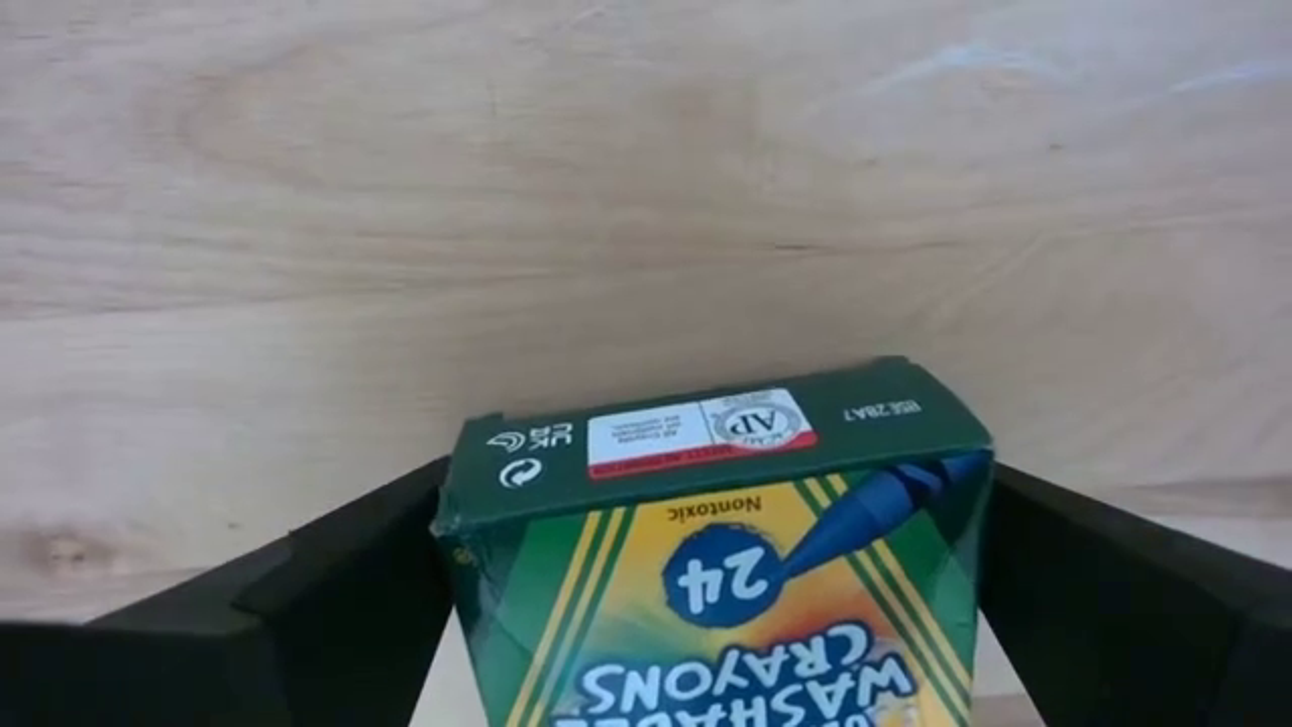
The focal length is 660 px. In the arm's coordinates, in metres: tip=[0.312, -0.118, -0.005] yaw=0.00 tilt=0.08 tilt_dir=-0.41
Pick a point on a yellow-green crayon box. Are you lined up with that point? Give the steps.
Yellow-green crayon box: pixel (711, 544)
Spot straight below the gripper: (711, 484)
Error right in the image ≈ -0.003 m
Error up in the image ≈ 0.005 m (as if seen from straight overhead; perspective puts the point's pixel below the landing spot)
Image right, in the arm's axes = (cos(yaw), sin(yaw)) = (cos(0.00), sin(0.00)) = (1.000, 0.000)
Image up, in the arm's axes = (-sin(yaw), cos(yaw)) = (0.000, 1.000)
Move = error right × image right + error up × image up = -0.003 × (1.000, 0.000) + 0.005 × (0.000, 1.000) = (-0.003, 0.005) m
New position = tip + move = (0.312, -0.118) + (-0.003, 0.005) = (0.309, -0.113) m
Length of the move = √((-0.003)² + 0.005²) = 0.006 m
Lined up (within 0.02 m)? 0.006 < 0.02, so yes
